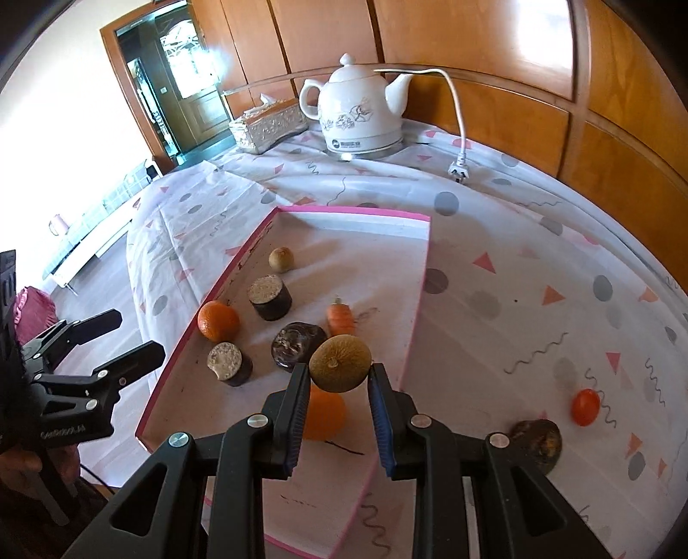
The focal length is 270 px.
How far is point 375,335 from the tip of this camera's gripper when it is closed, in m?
0.09

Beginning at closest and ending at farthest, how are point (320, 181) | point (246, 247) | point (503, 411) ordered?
1. point (503, 411)
2. point (246, 247)
3. point (320, 181)

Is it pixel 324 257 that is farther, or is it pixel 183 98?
pixel 183 98

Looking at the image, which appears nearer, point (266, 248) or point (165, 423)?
point (165, 423)

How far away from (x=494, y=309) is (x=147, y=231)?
0.63 m

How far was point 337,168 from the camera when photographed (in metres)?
0.39

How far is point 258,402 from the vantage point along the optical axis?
19.4 cm

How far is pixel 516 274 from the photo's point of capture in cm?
22.7

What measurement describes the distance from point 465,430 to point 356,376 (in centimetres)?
11.4

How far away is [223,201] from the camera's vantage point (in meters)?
0.43

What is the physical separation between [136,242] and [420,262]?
0.56 meters

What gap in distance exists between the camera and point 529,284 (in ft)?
0.71

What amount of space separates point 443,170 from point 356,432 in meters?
0.38

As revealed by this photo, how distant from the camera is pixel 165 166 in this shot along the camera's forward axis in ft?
6.09

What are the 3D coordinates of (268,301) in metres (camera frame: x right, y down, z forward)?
(-0.059, 0.001, 0.218)

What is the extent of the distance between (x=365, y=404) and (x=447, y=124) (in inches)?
18.93

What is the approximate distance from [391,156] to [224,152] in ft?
1.77

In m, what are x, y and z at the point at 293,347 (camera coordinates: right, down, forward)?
(-0.033, 0.035, 0.191)

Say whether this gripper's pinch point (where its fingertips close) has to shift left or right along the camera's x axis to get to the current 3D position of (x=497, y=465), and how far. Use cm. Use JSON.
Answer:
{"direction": "right", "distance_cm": 4.4}

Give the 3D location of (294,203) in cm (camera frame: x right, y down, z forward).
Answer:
(-6.2, -13.8, 35.7)

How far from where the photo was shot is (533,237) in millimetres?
235

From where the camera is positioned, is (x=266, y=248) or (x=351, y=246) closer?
(x=351, y=246)

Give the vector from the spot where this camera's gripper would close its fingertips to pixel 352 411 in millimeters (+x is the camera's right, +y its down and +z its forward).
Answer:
(9, 43, 49)

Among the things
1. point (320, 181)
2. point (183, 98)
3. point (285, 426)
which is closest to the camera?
point (285, 426)

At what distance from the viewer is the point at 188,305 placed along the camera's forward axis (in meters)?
0.28

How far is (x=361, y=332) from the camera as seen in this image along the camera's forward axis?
21.6 cm

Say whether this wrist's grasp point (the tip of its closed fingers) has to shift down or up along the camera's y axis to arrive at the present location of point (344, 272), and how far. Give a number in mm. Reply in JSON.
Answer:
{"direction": "up", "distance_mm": 63}
